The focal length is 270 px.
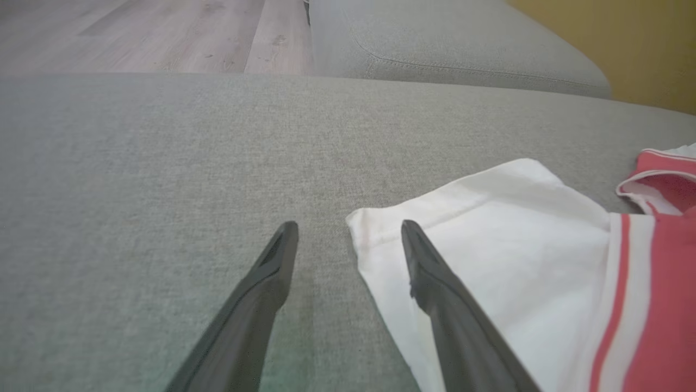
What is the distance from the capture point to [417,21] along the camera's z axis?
1.506 feet

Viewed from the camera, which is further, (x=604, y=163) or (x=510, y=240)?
(x=604, y=163)

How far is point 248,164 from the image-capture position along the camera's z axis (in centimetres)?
14.7

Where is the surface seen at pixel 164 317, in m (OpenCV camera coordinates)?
(-0.066, 0.040, 0.093)

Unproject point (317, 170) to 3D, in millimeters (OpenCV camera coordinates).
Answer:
(-17, -21, 149)

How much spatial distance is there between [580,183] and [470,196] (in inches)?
3.79

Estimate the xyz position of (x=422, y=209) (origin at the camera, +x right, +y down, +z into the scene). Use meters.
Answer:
(0.038, 0.001, 0.136)

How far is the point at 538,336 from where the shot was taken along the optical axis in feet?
0.315

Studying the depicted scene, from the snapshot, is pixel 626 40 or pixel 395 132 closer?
pixel 395 132

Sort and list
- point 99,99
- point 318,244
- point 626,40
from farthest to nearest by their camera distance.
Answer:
point 626,40, point 99,99, point 318,244

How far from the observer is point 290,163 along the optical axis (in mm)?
151

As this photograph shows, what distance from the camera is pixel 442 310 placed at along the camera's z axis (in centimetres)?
7.3

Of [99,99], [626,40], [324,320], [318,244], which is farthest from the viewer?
[626,40]

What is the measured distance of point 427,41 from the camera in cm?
42.0

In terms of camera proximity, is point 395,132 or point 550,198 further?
point 395,132

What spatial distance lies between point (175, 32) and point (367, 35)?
1.180 meters

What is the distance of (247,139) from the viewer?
0.532 feet

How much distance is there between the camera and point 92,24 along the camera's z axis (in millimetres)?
1119

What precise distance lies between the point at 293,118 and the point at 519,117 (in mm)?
194

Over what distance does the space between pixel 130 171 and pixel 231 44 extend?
1273 mm

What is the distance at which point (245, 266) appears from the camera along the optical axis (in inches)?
4.27

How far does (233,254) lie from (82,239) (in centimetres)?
6.5
